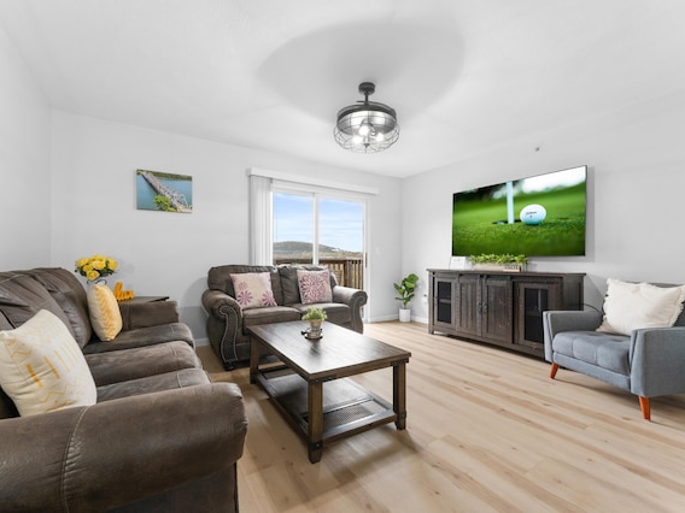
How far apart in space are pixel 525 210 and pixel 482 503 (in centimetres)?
315

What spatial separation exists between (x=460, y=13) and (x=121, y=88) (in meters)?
2.65

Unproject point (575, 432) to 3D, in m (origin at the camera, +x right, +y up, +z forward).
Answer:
(1.39, -1.05, 1.89)

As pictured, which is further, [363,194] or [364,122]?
[363,194]

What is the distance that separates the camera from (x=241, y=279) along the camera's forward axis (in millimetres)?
3501

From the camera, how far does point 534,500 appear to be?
1373mm

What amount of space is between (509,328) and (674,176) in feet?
6.32

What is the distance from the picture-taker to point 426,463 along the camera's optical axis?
162 centimetres

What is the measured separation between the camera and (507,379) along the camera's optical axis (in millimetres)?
2696

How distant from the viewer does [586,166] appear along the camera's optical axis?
323 centimetres

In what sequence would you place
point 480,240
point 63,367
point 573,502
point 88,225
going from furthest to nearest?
point 480,240
point 88,225
point 573,502
point 63,367

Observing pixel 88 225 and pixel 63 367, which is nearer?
pixel 63 367

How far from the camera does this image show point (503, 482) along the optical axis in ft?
4.86

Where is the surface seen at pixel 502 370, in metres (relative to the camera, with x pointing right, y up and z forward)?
(1.47, -1.05, 2.93)

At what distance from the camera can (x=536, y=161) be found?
366 cm

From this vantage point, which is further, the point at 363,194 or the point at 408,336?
the point at 363,194

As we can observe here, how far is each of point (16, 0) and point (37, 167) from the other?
1.32m

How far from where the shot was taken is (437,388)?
8.29ft

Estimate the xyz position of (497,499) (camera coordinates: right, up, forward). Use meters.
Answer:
(0.67, -1.05, 1.38)

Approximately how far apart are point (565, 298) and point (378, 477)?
2.58 m

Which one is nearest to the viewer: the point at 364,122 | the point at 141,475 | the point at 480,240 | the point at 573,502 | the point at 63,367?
the point at 141,475

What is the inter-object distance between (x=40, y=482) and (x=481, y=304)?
378 cm

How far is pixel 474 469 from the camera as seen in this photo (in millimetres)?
1569
